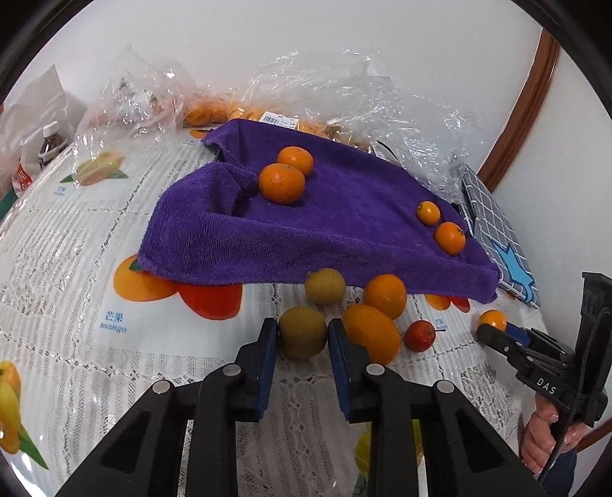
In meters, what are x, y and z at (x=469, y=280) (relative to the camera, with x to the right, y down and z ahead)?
(0.179, 0.016, 0.204)

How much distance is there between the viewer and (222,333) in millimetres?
118

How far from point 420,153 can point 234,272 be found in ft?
1.247

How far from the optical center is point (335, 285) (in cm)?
14.5

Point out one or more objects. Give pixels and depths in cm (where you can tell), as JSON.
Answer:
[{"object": "greenish-brown round fruit", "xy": [302, 337], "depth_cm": 11.2}, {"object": "small red fruit", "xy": [420, 335], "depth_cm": 14.4}, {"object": "purple towel", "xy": [344, 229]}, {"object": "bottle", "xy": [50, 143]}]

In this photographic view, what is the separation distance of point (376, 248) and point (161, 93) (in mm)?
312

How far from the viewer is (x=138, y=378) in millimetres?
84

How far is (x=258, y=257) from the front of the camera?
0.137 m

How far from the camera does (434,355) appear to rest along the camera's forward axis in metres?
0.157

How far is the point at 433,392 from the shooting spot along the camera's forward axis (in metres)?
0.064

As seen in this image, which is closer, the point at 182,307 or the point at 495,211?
the point at 182,307

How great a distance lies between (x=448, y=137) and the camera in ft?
0.938

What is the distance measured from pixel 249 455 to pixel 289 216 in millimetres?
173

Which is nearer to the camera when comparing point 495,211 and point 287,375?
point 287,375

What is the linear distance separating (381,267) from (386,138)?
28.2 cm

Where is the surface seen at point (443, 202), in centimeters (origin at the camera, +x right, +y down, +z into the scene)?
(22.4, -9.9, 31.4)

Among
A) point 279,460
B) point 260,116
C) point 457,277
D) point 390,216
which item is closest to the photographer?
point 279,460

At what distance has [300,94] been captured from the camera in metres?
0.322
